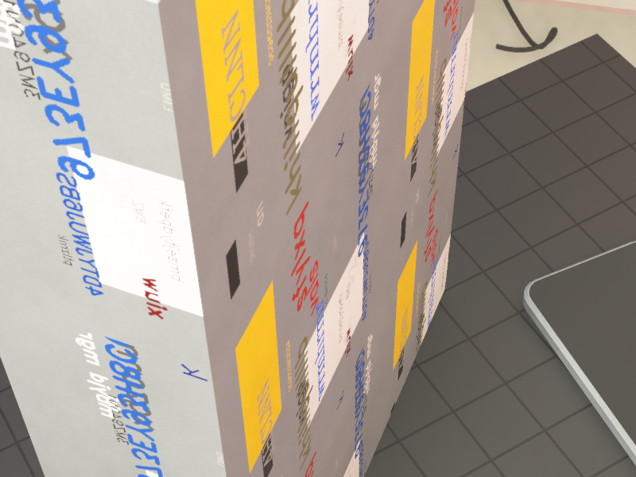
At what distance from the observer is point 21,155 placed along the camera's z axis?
241 mm

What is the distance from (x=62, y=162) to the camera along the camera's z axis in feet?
0.78

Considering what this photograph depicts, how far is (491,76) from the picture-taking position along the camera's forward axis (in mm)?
1686

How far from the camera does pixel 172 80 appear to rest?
20.9 centimetres

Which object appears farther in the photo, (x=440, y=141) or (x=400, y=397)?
(x=400, y=397)

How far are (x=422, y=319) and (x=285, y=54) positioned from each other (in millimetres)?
282

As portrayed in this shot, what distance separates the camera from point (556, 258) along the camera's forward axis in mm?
575

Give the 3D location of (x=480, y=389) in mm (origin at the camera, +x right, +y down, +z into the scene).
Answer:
(69, 64, 531)

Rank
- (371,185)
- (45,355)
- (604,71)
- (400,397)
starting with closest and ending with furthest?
(45,355) < (371,185) < (400,397) < (604,71)

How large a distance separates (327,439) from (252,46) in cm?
20.2

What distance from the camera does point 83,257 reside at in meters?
0.26

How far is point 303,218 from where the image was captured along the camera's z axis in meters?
0.31

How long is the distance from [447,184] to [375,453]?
4.49 inches

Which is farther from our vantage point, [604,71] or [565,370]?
[604,71]

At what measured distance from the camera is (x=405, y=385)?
533 mm

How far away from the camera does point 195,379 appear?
280 mm

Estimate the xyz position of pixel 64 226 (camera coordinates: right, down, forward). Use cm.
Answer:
(-5.1, -0.2, 25.4)

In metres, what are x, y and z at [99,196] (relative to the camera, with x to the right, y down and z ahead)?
(-0.042, -0.008, 0.241)

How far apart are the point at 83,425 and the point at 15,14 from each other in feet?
0.46

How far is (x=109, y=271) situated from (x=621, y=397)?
31.2cm

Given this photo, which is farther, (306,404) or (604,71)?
(604,71)

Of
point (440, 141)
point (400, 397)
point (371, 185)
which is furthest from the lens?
point (400, 397)
